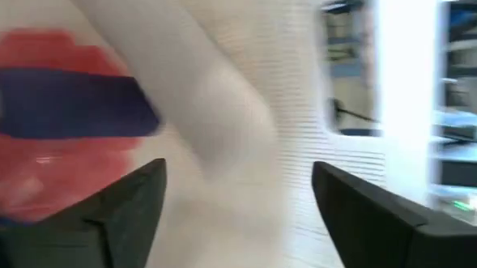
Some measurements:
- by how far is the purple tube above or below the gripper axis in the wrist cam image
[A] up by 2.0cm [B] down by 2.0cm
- A
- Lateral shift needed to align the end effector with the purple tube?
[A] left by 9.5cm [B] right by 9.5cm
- A
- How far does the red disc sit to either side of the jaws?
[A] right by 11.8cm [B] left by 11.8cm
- B
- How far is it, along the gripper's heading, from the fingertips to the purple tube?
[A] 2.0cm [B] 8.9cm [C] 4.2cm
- C
